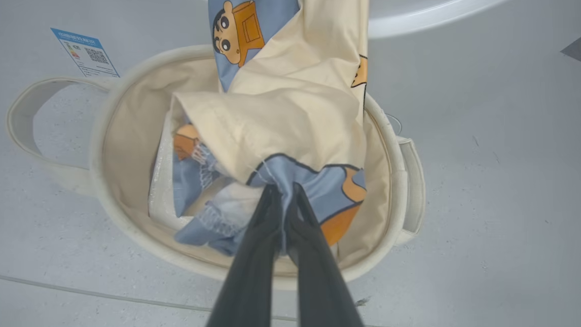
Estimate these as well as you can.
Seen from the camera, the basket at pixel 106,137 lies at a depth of 24.3 centimeters.
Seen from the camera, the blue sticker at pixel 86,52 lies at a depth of 34.1 centimeters.
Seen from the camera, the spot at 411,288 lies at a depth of 45.3 centimeters.
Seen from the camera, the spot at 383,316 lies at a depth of 42.1 centimeters.
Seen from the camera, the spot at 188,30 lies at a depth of 28.3 centimeters.
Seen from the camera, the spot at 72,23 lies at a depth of 29.5 centimeters.
